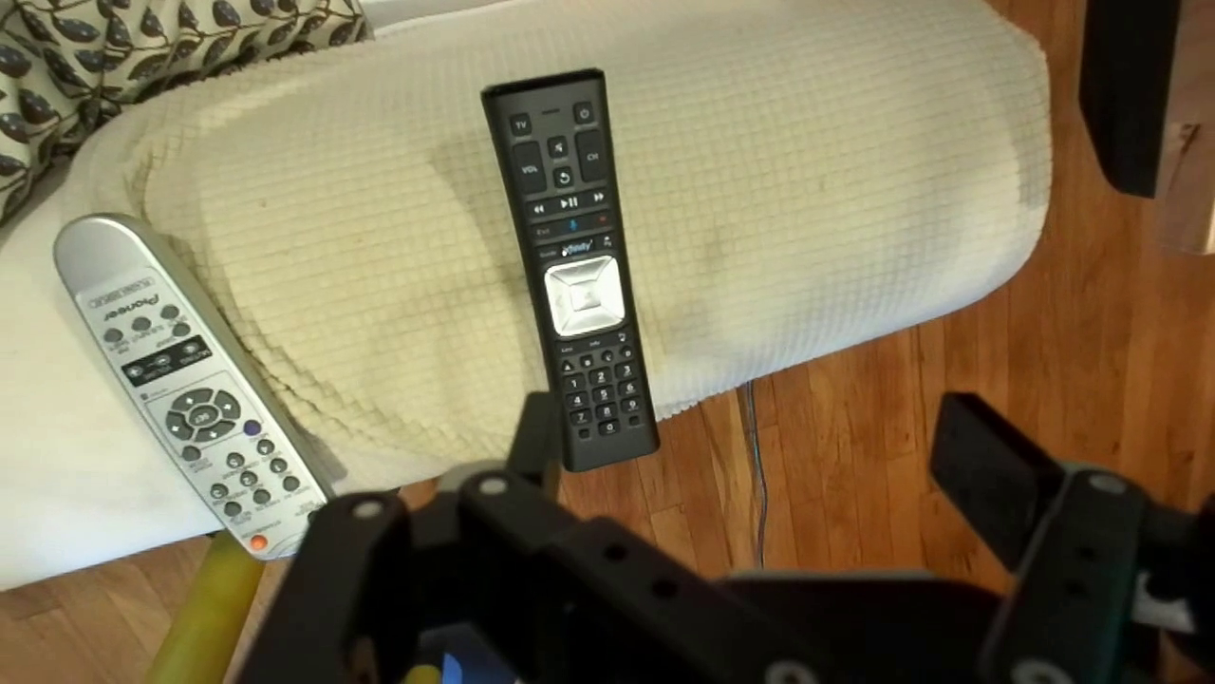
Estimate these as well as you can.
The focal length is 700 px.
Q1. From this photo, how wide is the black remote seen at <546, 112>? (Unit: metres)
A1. Looks like 0.046 m.

